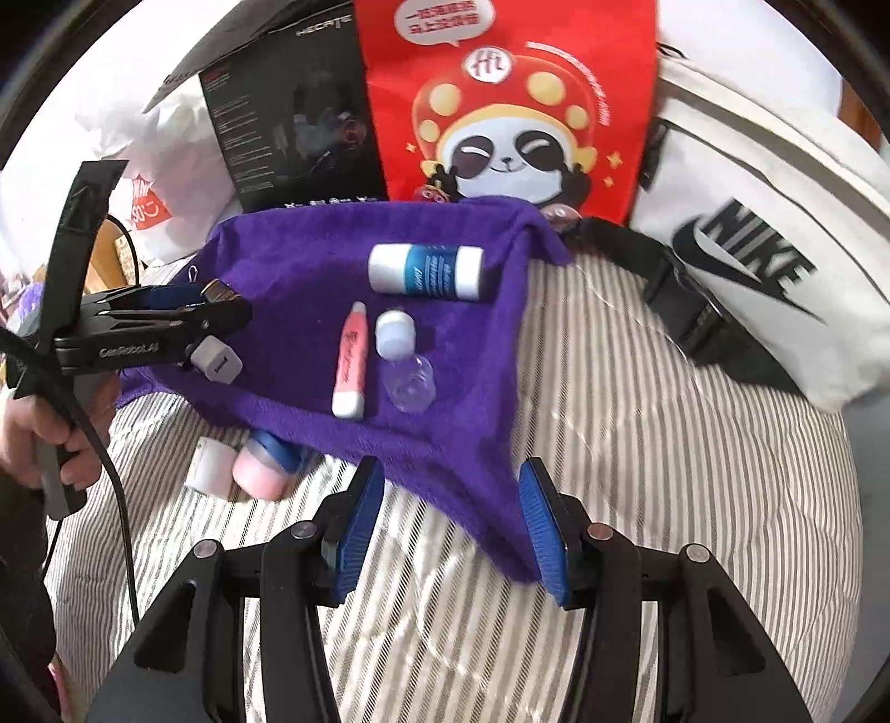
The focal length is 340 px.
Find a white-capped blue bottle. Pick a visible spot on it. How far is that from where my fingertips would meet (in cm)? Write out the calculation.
Where the fingertips would meet: pixel (455, 472), depth ≈ 12.9 cm
White-capped blue bottle: pixel (426, 273), depth ≈ 21.1 cm
Forward = object depth - fingertip depth = 21.1 - 12.9 = 8.2 cm
Right of the fingertips ≈ -1.8 cm
Down from the fingertips ≈ -10.3 cm
Straight-line distance = √(forward² + right² + down²) = √(8.2² + (-1.8)² + (-10.3)²) = 13.3 cm
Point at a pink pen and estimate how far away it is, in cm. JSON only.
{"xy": [350, 364], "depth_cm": 19.3}
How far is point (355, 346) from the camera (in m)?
0.20
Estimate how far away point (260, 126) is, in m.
0.24
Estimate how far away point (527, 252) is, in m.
0.21
